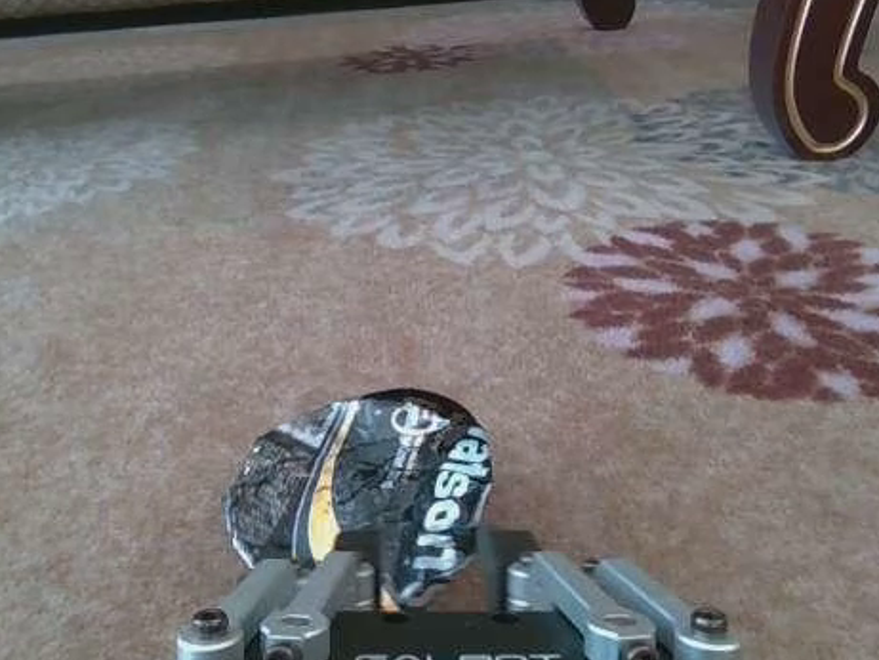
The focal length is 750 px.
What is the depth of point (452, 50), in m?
1.12
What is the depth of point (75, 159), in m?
0.77
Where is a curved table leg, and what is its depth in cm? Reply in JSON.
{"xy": [817, 102], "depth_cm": 58.8}
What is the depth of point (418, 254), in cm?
50.3
